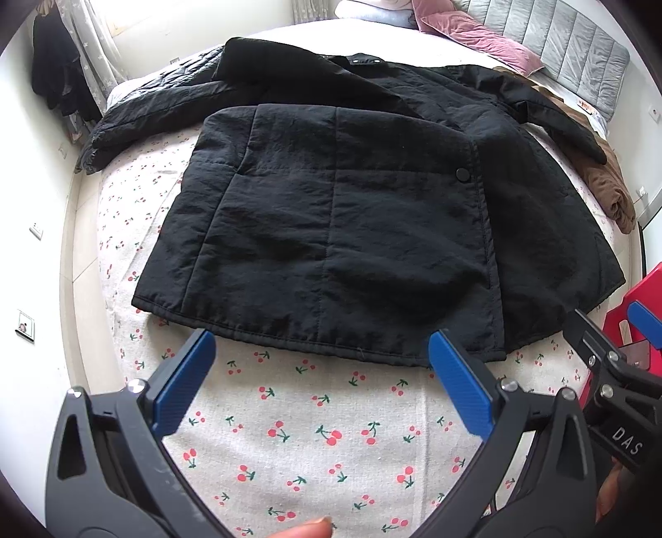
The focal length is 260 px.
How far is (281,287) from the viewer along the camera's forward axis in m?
0.197

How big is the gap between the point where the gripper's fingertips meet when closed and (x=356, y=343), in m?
0.063

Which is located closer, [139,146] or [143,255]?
[143,255]

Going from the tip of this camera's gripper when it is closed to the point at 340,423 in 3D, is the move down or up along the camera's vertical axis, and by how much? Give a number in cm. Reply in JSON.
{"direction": "down", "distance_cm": 8.3}

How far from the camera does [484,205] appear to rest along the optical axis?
0.231m

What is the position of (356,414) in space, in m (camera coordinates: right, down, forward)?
(0.026, 0.112, 0.162)

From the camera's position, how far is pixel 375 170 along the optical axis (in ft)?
0.837

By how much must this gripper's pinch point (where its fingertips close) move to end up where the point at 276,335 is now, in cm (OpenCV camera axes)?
(-3.2, 1.9, 4.9)

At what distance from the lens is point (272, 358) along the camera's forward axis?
0.610ft

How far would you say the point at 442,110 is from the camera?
37.2cm

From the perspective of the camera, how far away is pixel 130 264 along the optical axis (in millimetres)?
229

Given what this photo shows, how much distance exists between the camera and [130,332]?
7.52 inches

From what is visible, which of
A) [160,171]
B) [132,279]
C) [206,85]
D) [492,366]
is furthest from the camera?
[206,85]

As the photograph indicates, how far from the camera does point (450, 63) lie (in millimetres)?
557

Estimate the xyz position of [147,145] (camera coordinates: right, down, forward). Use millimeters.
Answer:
(-325, -218, 361)

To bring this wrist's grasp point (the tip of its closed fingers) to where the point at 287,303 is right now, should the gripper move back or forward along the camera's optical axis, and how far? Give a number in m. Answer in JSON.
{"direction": "forward", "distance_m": 0.060}

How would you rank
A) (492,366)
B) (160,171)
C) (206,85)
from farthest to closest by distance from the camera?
(206,85) > (160,171) > (492,366)

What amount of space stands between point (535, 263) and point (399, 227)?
174mm

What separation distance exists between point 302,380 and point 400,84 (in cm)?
55.8

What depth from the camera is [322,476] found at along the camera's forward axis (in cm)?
13.7

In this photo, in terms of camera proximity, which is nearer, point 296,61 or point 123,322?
point 123,322

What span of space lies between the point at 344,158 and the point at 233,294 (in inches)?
7.15

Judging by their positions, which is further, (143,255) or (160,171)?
(160,171)

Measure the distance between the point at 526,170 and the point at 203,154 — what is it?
427 millimetres

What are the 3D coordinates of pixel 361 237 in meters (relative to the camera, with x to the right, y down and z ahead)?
(0.036, -0.021, 0.222)

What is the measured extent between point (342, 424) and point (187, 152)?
1.294 feet

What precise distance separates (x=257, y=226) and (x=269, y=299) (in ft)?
0.221
